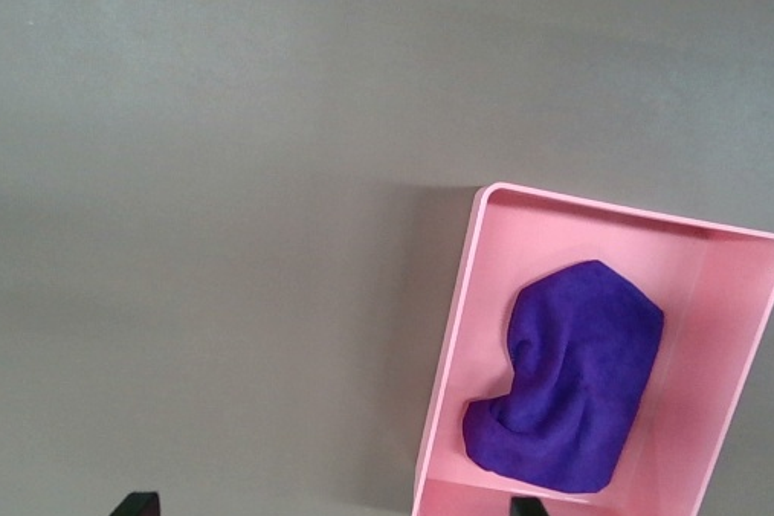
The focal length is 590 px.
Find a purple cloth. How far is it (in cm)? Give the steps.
Location: (585, 333)
Opposite edges: (524, 480), (607, 267)
Apparent span = sqrt((607 - 524)^2 + (480 - 267)^2) = 229 px
True span ≈ 22.5 cm
Distance from the camera = focal length * true span / apparent span = 590 * 22.5 / 229 = 58.0 cm
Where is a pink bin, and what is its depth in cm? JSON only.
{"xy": [715, 275], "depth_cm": 53.0}
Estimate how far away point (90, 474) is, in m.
0.621
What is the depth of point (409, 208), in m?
0.543
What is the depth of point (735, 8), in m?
0.494
